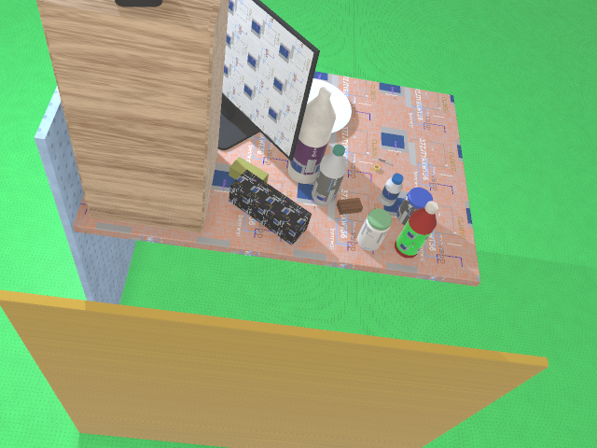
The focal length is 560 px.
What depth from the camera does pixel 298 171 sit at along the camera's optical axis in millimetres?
1544

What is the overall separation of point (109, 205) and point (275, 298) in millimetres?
1039

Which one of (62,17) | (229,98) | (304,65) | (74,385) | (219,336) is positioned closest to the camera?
(62,17)

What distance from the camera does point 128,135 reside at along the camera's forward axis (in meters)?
1.145

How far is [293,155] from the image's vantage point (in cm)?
148.1

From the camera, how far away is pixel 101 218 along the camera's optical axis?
140.4cm

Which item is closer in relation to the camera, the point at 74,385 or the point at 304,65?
the point at 304,65

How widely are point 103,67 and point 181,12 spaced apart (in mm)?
181

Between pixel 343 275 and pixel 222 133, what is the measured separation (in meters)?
0.990

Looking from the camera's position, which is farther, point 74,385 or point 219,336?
point 74,385

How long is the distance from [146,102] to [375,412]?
0.979 m

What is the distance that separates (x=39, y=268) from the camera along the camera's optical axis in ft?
7.093

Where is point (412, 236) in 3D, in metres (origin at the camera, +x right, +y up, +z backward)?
(0.292, -0.032, -1.420)

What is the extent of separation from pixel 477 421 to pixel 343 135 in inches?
48.30

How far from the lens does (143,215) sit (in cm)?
138.0

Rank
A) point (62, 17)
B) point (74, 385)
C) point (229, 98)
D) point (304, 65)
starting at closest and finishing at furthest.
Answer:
point (62, 17)
point (304, 65)
point (74, 385)
point (229, 98)

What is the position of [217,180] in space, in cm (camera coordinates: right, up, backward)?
(-22.3, 12.0, -153.5)

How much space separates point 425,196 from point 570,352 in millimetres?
1332

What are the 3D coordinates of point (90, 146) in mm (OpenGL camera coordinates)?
(-439, 165, -1178)

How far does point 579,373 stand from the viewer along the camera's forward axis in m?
2.308

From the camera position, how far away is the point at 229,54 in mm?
1451

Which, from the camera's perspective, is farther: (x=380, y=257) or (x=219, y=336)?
(x=380, y=257)

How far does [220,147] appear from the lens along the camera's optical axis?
1590mm
